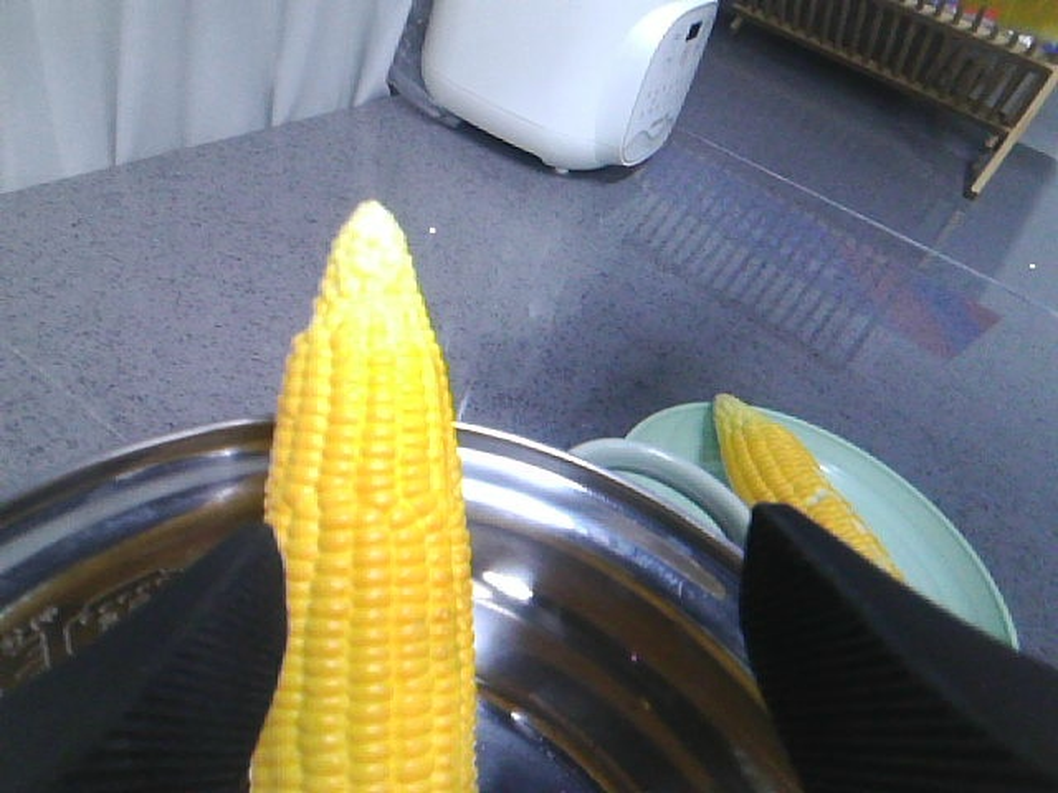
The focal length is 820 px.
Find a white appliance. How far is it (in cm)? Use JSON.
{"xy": [564, 75], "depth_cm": 63.3}
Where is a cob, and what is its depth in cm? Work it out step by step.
Pixel: (372, 544)
Edges: (265, 496), (462, 496)
Size in the image = 462 - 265 = 197 px
Real size ≈ 4.0 cm
Depth = focal length * real size / size in the image = 820 * 4.0 / 197 = 16.6 cm
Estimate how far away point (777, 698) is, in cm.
10.9
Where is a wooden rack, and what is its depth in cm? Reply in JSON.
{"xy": [926, 56], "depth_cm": 109.7}
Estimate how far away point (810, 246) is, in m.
0.732
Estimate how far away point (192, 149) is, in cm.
57.2
